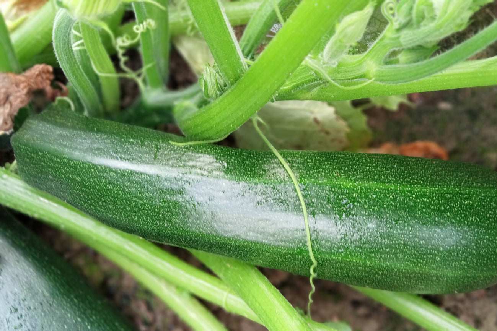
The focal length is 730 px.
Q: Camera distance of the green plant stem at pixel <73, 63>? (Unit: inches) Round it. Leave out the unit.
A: 13
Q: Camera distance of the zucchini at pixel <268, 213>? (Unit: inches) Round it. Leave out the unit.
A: 12
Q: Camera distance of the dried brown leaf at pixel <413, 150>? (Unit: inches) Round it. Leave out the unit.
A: 17
